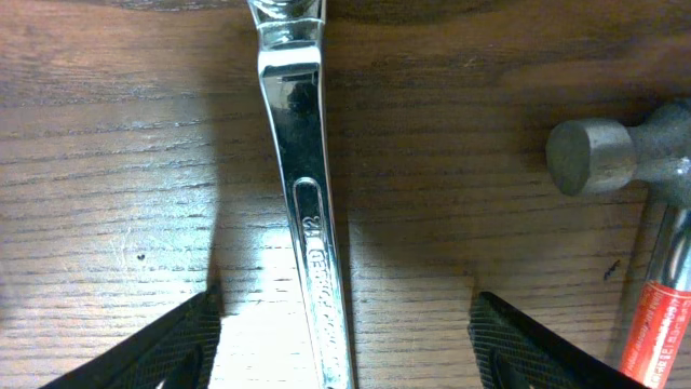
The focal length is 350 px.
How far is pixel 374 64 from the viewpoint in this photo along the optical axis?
0.250 feet

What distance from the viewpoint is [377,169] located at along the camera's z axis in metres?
0.09

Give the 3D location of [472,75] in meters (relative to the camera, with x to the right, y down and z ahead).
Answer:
(0.029, -0.026, 0.077)

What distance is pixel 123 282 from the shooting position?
97 mm

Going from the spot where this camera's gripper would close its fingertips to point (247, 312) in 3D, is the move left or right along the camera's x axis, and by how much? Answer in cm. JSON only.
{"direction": "left", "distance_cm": 2.7}

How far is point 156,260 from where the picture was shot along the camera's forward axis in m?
0.09

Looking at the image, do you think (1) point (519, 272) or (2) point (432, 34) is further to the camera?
(1) point (519, 272)

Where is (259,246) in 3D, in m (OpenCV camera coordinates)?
(-0.022, 0.014, 0.093)

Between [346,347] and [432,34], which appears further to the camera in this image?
[346,347]

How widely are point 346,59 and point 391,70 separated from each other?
0.01 m

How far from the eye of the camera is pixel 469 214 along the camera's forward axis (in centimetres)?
8.9

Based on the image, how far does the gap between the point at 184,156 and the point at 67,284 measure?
2.12 inches

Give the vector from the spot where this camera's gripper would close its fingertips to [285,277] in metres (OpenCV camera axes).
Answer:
(-0.015, -0.012, 0.001)

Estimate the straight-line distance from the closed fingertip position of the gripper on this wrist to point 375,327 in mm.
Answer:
13

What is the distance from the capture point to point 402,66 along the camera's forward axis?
76 mm

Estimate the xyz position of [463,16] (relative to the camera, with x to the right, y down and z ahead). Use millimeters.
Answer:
(25, -37, 73)

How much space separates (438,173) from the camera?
0.09 m

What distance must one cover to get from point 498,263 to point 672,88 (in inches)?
2.17

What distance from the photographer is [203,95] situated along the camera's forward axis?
0.258 feet

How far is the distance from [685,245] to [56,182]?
0.15 m

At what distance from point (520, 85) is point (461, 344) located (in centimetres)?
7.4

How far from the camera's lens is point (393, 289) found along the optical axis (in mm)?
97
